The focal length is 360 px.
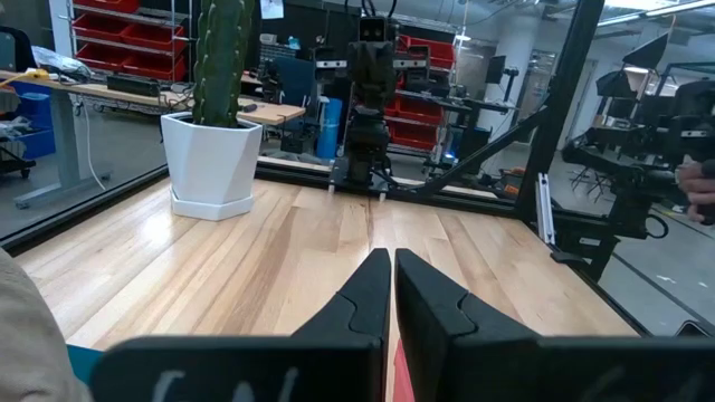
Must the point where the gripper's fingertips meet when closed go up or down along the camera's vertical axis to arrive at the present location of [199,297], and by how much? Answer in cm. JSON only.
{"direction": "down", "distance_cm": 7.8}

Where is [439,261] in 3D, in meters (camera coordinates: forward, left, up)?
(0.539, -0.118, -0.086)

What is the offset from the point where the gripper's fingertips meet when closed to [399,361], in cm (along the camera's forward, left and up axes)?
(22.5, -2.6, -12.7)

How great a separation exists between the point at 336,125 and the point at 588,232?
3.669 meters

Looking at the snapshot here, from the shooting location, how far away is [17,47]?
2.013 meters

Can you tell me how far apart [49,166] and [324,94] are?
2605 mm

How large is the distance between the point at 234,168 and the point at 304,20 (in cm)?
481.0

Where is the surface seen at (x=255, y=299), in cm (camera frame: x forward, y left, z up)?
(38.8, 11.3, -10.3)

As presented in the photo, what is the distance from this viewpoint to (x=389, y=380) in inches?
12.30

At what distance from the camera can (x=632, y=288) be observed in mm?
2589

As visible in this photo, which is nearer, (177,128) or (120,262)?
(120,262)

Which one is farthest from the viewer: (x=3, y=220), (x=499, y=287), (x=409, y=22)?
(x=409, y=22)

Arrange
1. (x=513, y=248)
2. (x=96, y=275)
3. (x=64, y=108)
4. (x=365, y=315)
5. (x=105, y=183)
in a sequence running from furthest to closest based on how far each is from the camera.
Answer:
(x=105, y=183), (x=64, y=108), (x=513, y=248), (x=96, y=275), (x=365, y=315)

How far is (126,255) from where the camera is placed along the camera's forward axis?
426 mm

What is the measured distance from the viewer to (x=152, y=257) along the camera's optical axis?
0.430 metres

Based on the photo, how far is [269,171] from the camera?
0.781 metres

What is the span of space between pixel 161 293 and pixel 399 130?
13.930 ft

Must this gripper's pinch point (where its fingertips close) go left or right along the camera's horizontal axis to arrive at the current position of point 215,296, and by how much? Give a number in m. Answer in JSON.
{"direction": "left", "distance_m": 0.164}

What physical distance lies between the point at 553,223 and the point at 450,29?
4.572 metres

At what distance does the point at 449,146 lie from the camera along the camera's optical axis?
4.380 metres

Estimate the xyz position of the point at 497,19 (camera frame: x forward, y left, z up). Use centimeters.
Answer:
(448.6, -171.5, 231.2)

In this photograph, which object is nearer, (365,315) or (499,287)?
(365,315)

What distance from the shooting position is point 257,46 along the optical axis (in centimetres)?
482.3

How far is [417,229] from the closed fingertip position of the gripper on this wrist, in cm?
54.2

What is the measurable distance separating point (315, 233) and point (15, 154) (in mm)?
3225

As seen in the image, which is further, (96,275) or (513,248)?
(513,248)

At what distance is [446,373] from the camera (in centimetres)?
6.3
